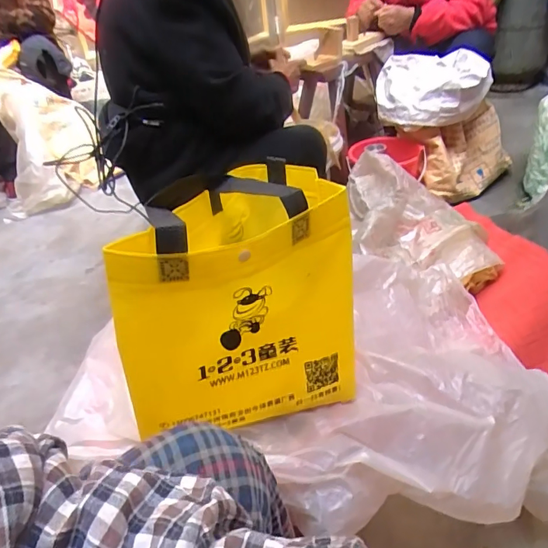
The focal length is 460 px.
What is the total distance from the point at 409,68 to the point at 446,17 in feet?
0.916

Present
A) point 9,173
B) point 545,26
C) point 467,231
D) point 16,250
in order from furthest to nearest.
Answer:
point 545,26 > point 9,173 > point 16,250 > point 467,231

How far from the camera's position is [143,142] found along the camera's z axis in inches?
39.92

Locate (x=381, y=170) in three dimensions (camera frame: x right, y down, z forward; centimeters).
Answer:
(25.9, -24.7, 111.5)

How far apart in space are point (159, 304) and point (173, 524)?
0.591ft

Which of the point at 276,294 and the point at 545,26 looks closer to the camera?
the point at 276,294

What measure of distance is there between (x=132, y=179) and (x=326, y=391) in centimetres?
72.8

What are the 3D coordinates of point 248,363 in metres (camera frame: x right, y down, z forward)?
(-0.026, 0.090, 0.469)

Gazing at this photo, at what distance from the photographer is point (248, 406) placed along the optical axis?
48.6 centimetres

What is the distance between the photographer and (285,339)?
47.8 centimetres

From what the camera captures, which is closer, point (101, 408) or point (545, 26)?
point (101, 408)

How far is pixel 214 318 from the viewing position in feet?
1.352

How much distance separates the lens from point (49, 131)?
1.928 meters

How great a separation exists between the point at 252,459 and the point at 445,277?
0.691 m

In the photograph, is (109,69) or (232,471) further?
(109,69)

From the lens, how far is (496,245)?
3.761ft

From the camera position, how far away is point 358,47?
4.845 feet

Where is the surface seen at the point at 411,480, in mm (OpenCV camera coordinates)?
(142, 214, 481)

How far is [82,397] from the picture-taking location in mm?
570

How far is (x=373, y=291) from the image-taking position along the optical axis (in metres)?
0.783

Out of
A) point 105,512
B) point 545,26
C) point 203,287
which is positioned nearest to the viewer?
point 105,512

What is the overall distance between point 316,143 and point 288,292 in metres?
0.609

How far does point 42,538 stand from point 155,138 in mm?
900
